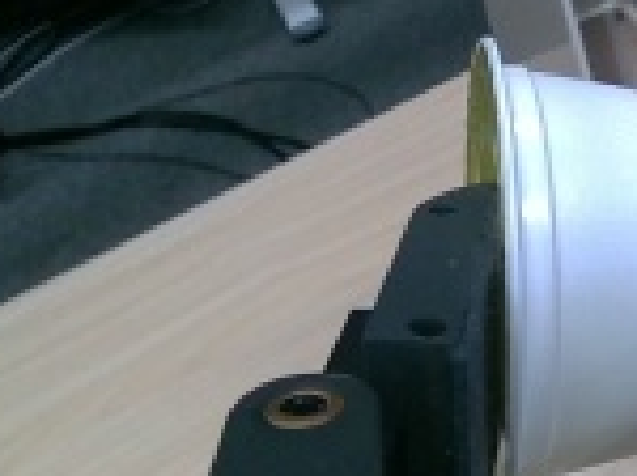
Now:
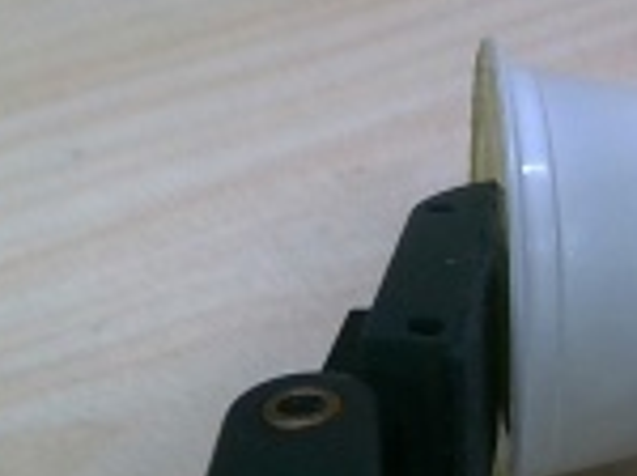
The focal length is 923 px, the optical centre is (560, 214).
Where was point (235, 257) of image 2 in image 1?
out of view
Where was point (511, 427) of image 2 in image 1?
on the gripper
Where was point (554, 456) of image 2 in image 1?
moved
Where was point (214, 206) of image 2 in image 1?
out of view
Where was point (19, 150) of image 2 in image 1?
out of view
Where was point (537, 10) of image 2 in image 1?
out of view
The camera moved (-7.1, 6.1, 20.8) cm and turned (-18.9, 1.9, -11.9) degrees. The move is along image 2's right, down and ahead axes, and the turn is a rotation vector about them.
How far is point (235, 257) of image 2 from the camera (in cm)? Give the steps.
Match in image 1: out of view, so can't triangulate
Depth ≈ 13.8 cm
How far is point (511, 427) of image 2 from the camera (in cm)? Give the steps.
Match in image 1: it moves with the camera, so can't triangulate
Depth ≈ 9.0 cm
